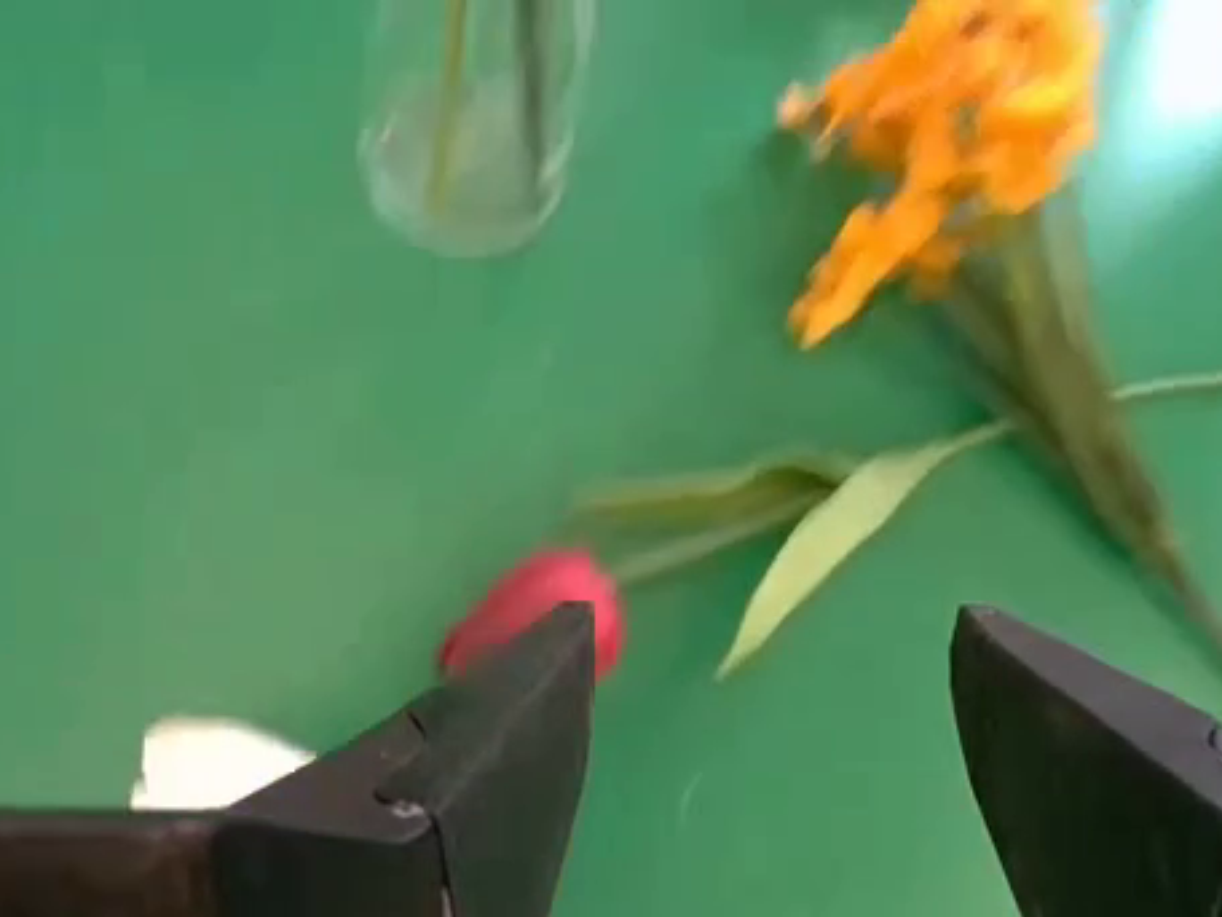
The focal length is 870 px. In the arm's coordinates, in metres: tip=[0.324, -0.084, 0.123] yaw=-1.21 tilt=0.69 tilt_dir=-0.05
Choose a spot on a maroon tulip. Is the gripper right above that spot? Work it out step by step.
Maroon tulip: pixel (556, 577)
Going straight down, the gripper lands at: (546, 695)
Error right in the image ~ -0.003 m
Error up in the image ~ 0.028 m
Image right, in the arm's axes = (cos(yaw), sin(yaw)) = (cos(-1.21), sin(-1.21)) = (0.353, -0.936)
Image up, in the arm's axes = (-sin(yaw), cos(yaw)) = (0.936, 0.353)
Move = error right * image right + error up * image up = -0.003 * (0.353, -0.936) + 0.028 * (0.936, 0.353) = (0.025, 0.013) m
New position = tip + move = (0.324, -0.084) + (0.025, 0.013) = (0.349, -0.071) m
Distance to move = sqrt(0.025**2 + 0.013**2) = 0.028 m
Lined up (within 0.02 m)? 0.028 >= 0.02, so no
